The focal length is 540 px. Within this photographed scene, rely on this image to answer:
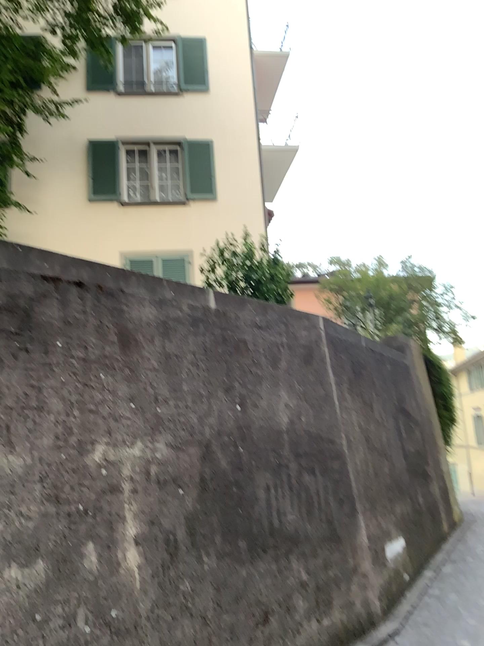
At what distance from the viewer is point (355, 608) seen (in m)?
4.39

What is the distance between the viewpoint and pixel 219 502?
11.3 ft

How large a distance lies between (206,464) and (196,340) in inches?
32.5

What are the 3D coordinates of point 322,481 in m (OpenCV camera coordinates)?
(0.66, 1.34, 4.51)

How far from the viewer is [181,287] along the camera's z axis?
3.70 meters

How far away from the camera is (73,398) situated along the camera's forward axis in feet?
9.09

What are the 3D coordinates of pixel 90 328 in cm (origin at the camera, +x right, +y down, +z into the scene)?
(-84, 4, 299)

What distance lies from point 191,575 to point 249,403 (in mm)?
1282

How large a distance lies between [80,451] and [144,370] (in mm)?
664

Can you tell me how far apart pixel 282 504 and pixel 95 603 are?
5.74 feet

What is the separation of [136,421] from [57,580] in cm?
90

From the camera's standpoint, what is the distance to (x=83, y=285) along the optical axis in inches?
119

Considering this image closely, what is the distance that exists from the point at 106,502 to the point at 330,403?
2.64 meters

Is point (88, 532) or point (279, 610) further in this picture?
point (279, 610)

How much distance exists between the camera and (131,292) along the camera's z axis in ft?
10.8

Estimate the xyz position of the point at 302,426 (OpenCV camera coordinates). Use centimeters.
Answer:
(49, 87, 447)

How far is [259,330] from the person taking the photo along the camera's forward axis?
14.3ft

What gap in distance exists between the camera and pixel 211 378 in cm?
373

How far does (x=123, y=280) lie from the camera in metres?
3.29
